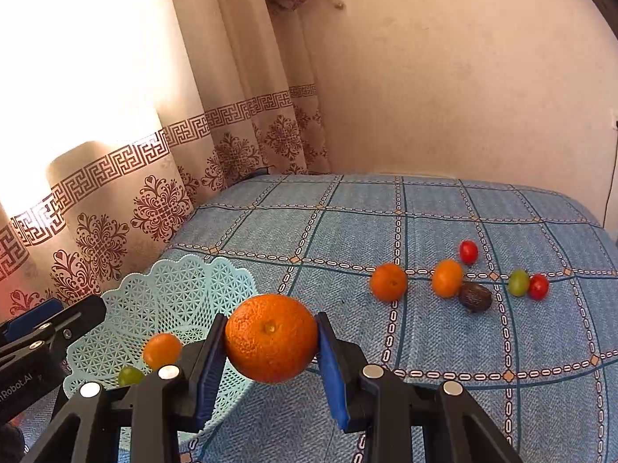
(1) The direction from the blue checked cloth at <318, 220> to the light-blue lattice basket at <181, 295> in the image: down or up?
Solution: down
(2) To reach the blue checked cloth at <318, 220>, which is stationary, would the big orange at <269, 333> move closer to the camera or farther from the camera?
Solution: farther
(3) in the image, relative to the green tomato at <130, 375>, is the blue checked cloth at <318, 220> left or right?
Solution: right
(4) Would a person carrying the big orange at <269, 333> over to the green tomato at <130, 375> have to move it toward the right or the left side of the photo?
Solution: left
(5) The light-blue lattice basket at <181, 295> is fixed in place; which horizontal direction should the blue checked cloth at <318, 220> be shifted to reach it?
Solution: left
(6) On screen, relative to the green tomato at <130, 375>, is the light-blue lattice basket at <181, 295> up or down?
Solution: up
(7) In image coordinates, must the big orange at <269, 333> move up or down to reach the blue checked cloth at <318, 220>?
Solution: up
